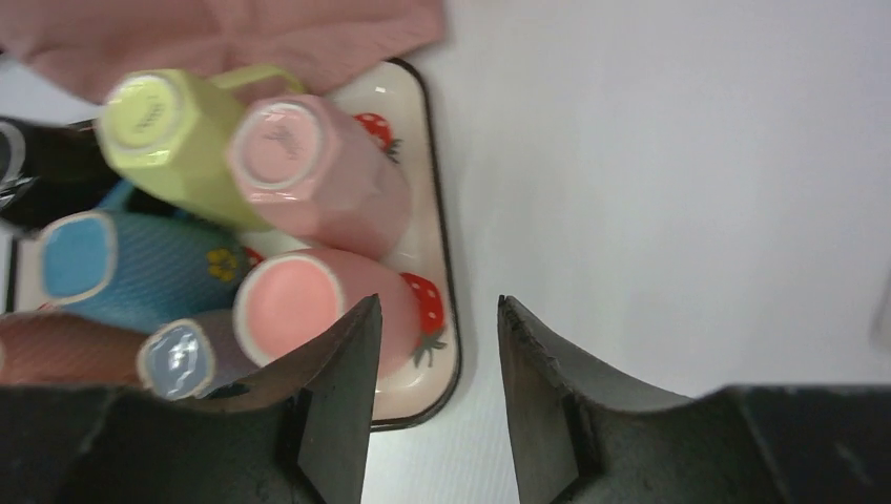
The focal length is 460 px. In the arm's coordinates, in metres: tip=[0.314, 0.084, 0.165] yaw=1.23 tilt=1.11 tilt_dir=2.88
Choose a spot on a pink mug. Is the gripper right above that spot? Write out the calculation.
Pink mug: at (305, 305)
Where the gripper would land: (479, 329)
Offset right in the image ≈ -0.074 m
Offset up in the image ≈ 0.006 m
Image right, in the arm's axes = (cos(yaw), sin(yaw)) = (cos(1.23), sin(1.23)) = (0.334, 0.942)
Image up, in the arm's axes = (-sin(yaw), cos(yaw)) = (-0.942, 0.334)
Move = offset right · image right + offset up · image up = -0.074 · (0.334, 0.942) + 0.006 · (-0.942, 0.334) = (-0.030, -0.068) m
Target = tip + move = (0.314, 0.084) + (-0.030, -0.068) = (0.284, 0.016) m
Length of the move = √((-0.030)² + (-0.068)²) = 0.074 m
Lined up (within 0.02 m)? 0.074 ≥ 0.02, so no
